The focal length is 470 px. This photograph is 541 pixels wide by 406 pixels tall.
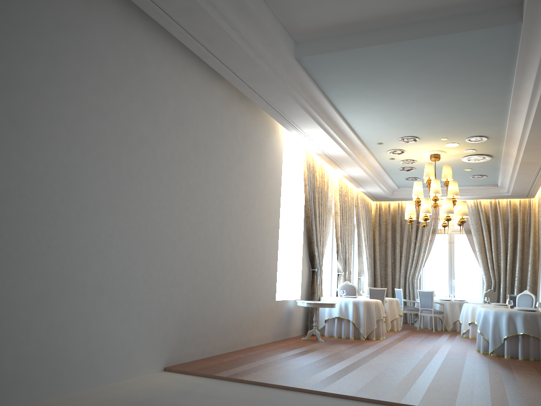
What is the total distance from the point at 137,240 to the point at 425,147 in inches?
296

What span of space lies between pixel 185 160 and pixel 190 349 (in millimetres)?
2562

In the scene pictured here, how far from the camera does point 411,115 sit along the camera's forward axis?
876 cm

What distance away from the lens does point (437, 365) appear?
7179 mm

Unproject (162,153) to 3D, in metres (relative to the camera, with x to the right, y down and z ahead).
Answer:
(-1.35, -0.63, 5.90)

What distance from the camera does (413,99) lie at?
802cm

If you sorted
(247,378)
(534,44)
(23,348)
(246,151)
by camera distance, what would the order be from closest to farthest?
(23,348)
(247,378)
(534,44)
(246,151)

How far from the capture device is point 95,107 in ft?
16.0

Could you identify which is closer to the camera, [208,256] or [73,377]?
[73,377]

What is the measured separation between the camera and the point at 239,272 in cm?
772

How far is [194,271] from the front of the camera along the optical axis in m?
6.49

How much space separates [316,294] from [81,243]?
6.78 metres

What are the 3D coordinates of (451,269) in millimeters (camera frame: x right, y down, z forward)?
(5987, 2187, 15456)

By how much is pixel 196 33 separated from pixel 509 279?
1263 cm

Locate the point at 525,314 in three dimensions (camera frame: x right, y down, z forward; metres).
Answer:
(4.57, 1.99, 8.38)

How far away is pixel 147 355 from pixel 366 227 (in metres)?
10.7

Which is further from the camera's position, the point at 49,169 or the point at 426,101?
the point at 426,101

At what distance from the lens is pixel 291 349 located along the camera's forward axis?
8041 millimetres

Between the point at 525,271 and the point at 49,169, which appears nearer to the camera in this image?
the point at 49,169

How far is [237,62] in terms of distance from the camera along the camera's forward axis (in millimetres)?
6409

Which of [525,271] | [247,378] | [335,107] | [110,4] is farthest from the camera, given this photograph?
[525,271]

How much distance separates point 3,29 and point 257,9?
2.81 metres

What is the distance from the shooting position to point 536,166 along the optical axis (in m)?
10.8
